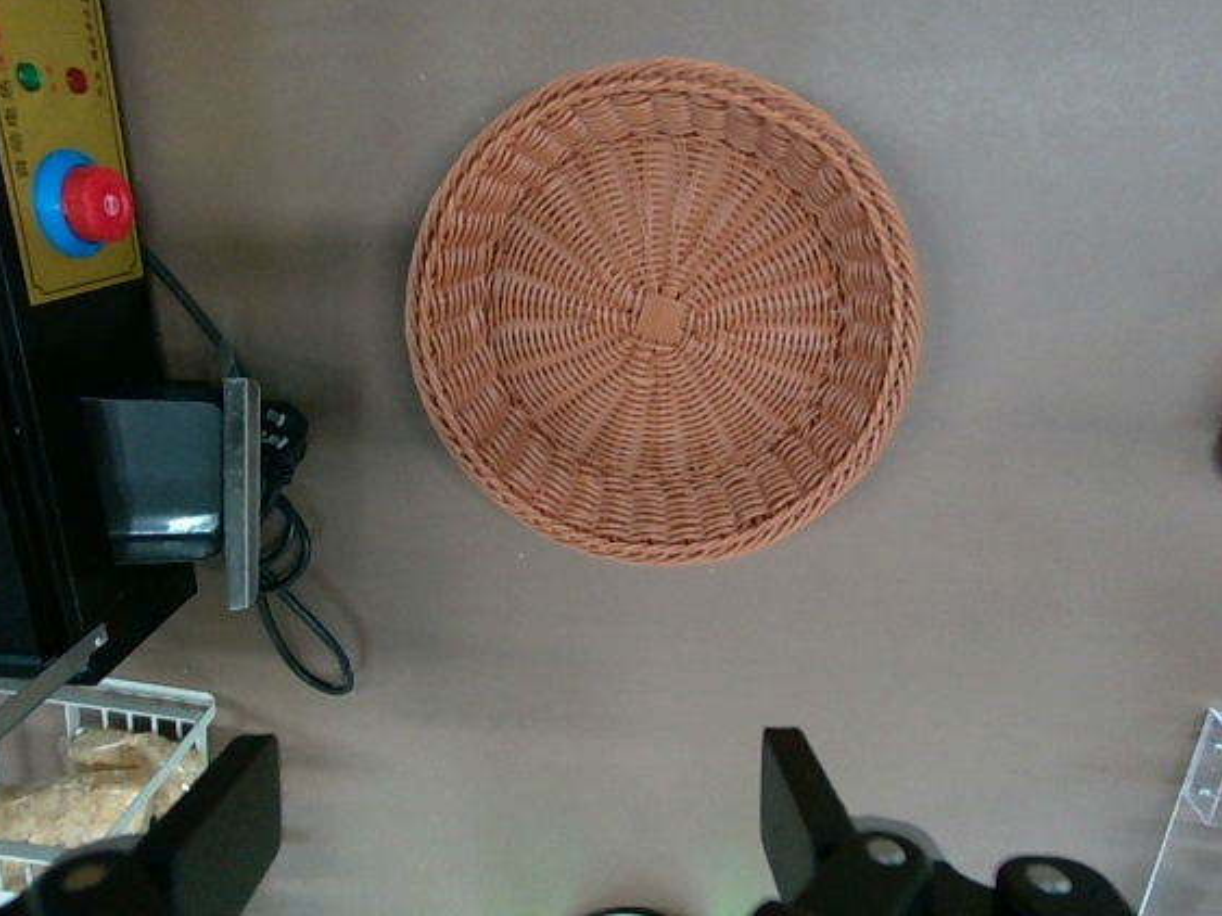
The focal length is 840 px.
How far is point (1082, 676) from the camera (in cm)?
59.8
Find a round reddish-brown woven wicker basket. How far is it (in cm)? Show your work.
Position in the image: (663, 313)
Edge pixels: (406, 311), (919, 311)
Size in pixels = 919 - 406 = 513 px
Real size: about 29.1 cm
Depth = focal length * real size / size in pixels = 840 * 29.1 / 513 = 47.6 cm
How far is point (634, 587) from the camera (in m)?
0.599
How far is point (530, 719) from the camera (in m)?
0.641
